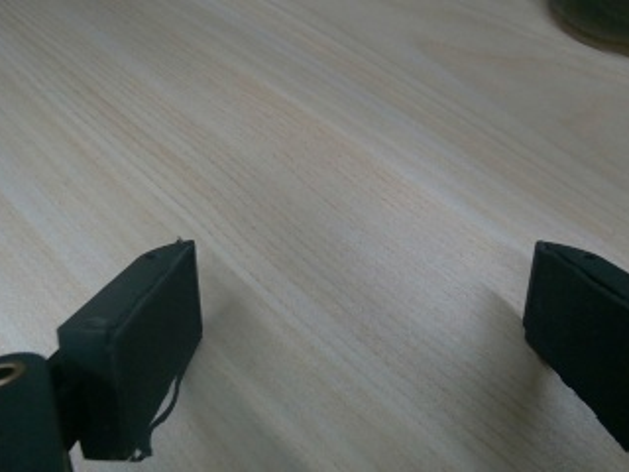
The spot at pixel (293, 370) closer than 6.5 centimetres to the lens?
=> nope
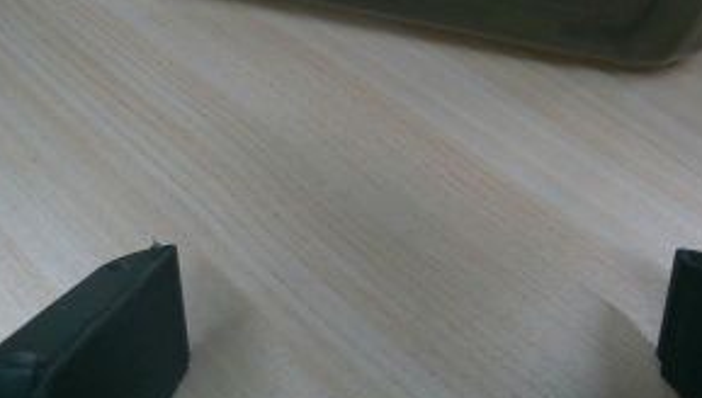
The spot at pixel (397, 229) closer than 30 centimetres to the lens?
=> yep
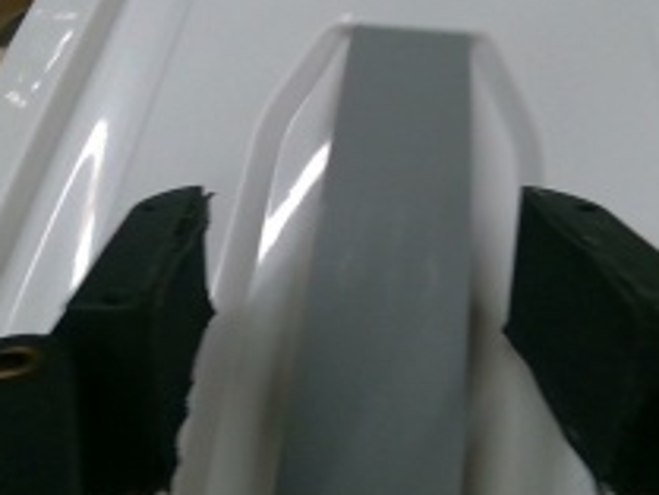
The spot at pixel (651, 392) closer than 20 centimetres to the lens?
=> yep
